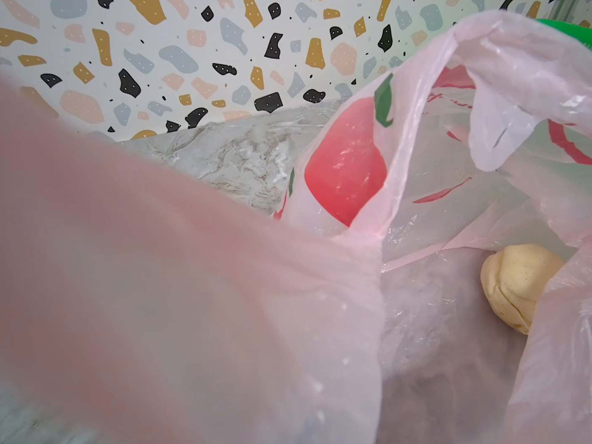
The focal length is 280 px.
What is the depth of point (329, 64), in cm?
57.9
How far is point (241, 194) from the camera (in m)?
0.421
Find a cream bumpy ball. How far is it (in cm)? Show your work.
Position in the image: (520, 285)
Edge pixels: (497, 315), (533, 244)
Size in the image = sqrt((533 - 497)^2 + (315 - 244)^2) = 80 px
Physical size ≈ 6.8 cm
Distance = focal length * physical size / size in the image = 280 * 6.8 / 80 = 23.8 cm
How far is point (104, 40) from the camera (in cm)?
45.4
